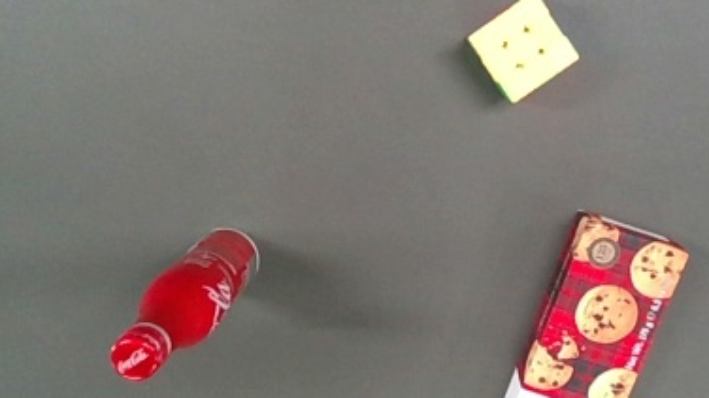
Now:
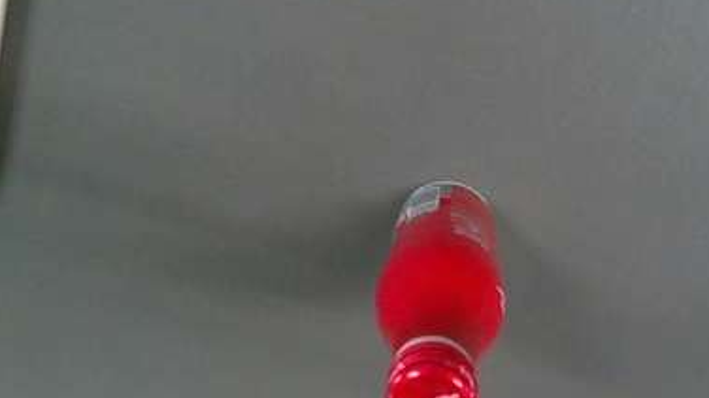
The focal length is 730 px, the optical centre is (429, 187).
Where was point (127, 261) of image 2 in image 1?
[42, 347]
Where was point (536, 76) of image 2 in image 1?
[241, 146]
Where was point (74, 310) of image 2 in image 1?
[22, 389]
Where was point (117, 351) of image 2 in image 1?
out of view
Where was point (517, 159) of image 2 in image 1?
[252, 200]
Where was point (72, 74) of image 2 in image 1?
out of view
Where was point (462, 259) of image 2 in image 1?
[182, 278]
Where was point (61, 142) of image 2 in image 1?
out of view
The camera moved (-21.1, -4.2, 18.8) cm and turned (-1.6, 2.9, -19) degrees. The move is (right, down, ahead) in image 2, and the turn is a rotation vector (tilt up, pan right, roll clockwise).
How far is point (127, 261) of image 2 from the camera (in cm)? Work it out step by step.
In image 1: (42, 347)
Lens distortion: small
With the camera's turn undone = (42, 347) rotated by (1.6, -2.9, 19) degrees = (-34, 186)
Disparity in x = -34 − 127 = -161 px
Pixels from centre = -34 − 429 = -463 px
Depth = (focal length × move right − pixels from centre × move ahead) ÷ disparity = (730 × (-21.1) − (-463) × 18.8) ÷ (-161) = (-15403 − (-8704.4)) ÷ (-161) = -6698.6 ÷ (-161) = 41.6 cm
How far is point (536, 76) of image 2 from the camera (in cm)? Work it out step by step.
In image 1: (241, 146)
Lens distortion: small
With the camera's turn undone = (241, 146) rotated by (1.6, -2.9, 19) degrees = (229, 59)
Disparity in x = 229 − 536 = -307 px
Pixels from centre = 229 − 429 = -200 px
Depth = (focal length × move right − pixels from centre × move ahead) ÷ disparity = (730 × (-21.1) − (-200) × 18.8) ÷ (-307) = (-15403 − (-3760)) ÷ (-307) = -11643 ÷ (-307) = 37.9 cm
